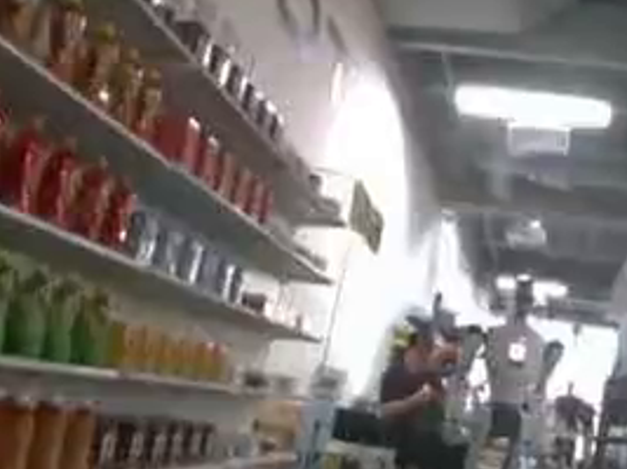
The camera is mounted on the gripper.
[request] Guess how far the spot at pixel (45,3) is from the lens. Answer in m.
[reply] Close to 1.88 m.
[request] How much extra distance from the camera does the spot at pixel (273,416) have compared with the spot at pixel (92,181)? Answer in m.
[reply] About 2.12 m further away.
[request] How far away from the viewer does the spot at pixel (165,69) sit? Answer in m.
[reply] 2.48 m or so.
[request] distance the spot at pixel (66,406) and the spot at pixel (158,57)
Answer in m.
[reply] I get 1.03 m.
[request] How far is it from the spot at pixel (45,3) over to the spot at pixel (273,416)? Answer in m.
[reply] It comes to 2.86 m.
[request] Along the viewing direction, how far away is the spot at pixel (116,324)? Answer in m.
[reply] 2.38 m.
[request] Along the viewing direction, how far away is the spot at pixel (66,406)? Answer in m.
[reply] I'd say 2.22 m.
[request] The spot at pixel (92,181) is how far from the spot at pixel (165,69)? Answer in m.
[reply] 0.49 m
